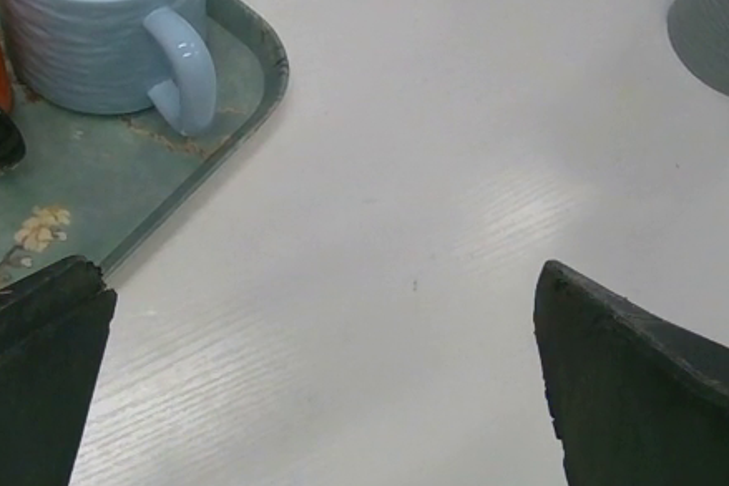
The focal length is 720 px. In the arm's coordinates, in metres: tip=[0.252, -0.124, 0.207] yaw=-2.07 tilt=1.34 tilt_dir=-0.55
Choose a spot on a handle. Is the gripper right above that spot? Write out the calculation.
Handle: pixel (186, 95)
Where the gripper would land: (249, 413)
Offset right in the image: about -0.039 m
Offset up in the image: about 0.122 m
Image right, in the arm's axes = (cos(yaw), sin(yaw)) = (cos(-2.07), sin(-2.07)) = (-0.479, -0.878)
Image up, in the arm's axes = (-sin(yaw), cos(yaw)) = (0.878, -0.479)
Move = offset right * image right + offset up * image up = -0.039 * (-0.479, -0.878) + 0.122 * (0.878, -0.479) = (0.126, -0.024) m
Target = tip + move = (0.252, -0.124) + (0.126, -0.024) = (0.378, -0.148) m
Distance to move = sqrt(0.126^2 + (-0.024)^2) = 0.128 m
Lined up (within 0.02 m)? 0.128 >= 0.02, so no
